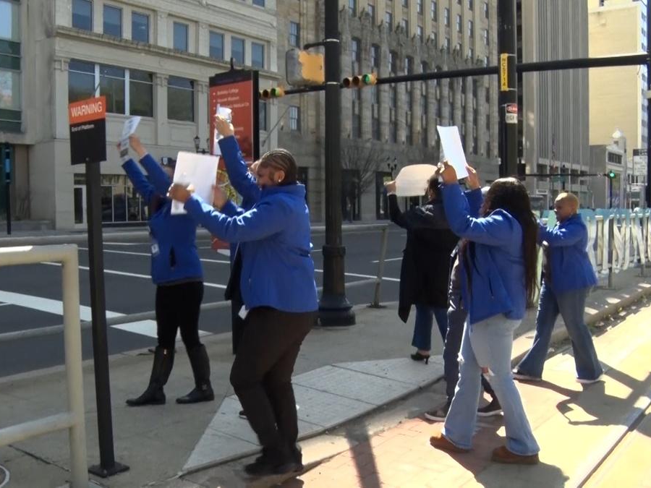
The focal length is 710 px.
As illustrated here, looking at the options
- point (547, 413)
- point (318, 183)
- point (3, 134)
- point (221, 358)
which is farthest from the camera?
point (318, 183)

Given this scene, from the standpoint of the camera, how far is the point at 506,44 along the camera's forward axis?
333 inches

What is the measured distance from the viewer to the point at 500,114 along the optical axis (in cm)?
853

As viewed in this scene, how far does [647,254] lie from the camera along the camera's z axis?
49.2ft

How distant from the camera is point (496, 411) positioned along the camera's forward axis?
18.0ft

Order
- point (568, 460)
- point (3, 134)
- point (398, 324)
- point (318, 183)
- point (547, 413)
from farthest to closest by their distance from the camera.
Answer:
1. point (318, 183)
2. point (3, 134)
3. point (398, 324)
4. point (547, 413)
5. point (568, 460)

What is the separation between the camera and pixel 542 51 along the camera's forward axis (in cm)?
7794

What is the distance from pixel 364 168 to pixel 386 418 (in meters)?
46.7

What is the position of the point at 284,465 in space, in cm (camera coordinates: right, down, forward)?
(-23, 127, 407)

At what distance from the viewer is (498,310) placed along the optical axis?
4.26 metres

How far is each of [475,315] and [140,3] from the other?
37675 millimetres

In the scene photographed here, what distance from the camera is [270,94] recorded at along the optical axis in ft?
53.0

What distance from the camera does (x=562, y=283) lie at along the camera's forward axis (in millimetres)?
6263

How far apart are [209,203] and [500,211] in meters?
1.78

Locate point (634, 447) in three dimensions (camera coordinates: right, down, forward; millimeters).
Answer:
(2145, 1413, 4898)

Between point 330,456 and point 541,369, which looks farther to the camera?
point 541,369

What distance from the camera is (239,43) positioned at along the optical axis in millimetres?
43987

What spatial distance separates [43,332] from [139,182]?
1763mm

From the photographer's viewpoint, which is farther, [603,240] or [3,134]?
[3,134]

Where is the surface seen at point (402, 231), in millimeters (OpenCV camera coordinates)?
(4028, -643, 37100)

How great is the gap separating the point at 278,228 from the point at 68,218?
115 ft

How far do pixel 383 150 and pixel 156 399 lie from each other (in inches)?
1995

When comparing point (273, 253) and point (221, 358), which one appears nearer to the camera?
point (273, 253)
